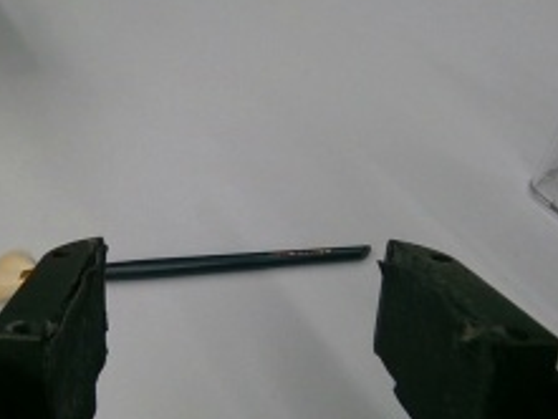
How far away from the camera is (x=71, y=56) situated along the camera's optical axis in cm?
30.5

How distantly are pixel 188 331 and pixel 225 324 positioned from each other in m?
0.015

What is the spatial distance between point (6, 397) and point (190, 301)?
14.6cm

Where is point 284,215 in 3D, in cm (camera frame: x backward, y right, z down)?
(-23.0, 0.1, 0.3)

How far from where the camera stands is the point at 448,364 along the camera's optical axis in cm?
8.1

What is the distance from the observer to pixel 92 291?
8.5cm

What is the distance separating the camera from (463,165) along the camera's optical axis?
239 mm

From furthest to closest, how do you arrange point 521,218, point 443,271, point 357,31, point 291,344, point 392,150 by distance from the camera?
1. point 357,31
2. point 392,150
3. point 521,218
4. point 291,344
5. point 443,271

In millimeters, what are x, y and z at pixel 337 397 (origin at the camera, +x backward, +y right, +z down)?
(-186, 19, 63)

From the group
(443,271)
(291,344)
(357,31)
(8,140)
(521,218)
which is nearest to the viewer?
(443,271)

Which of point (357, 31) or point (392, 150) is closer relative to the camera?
point (392, 150)

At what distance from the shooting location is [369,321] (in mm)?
202

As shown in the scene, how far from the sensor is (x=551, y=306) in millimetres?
202

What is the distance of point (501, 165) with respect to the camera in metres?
0.238

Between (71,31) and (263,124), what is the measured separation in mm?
147

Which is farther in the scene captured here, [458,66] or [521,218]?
[458,66]

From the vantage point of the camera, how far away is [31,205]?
0.243 meters

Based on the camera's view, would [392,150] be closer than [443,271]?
No

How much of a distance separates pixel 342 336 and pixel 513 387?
0.127 meters

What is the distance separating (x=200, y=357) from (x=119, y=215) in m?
0.078

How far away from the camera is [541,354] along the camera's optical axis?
0.073m

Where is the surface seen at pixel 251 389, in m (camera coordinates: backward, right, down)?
(-0.189, -0.010, 0.063)
